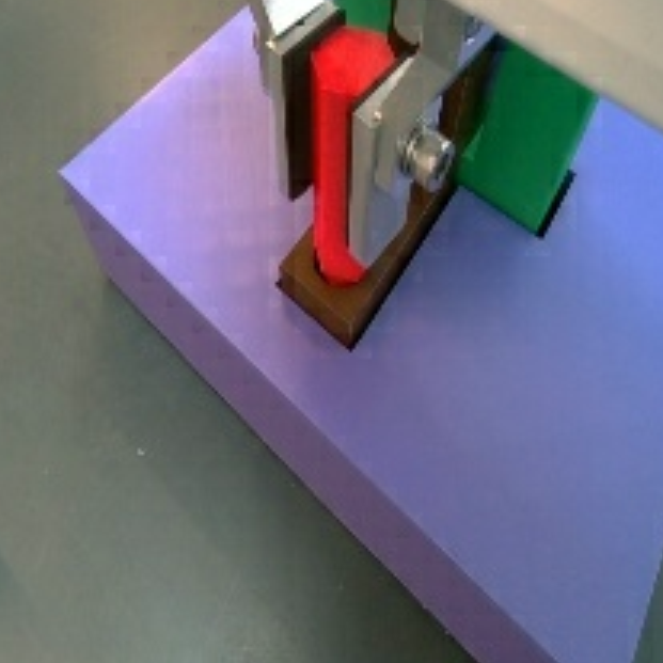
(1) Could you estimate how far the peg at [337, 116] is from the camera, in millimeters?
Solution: 127 mm
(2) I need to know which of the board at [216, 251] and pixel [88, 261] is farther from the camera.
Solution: pixel [88, 261]
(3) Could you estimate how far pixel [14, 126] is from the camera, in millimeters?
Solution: 281 mm
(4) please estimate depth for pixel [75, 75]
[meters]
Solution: 0.301 m
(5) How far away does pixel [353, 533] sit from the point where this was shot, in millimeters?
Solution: 193 mm
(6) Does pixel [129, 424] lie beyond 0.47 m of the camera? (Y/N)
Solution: N
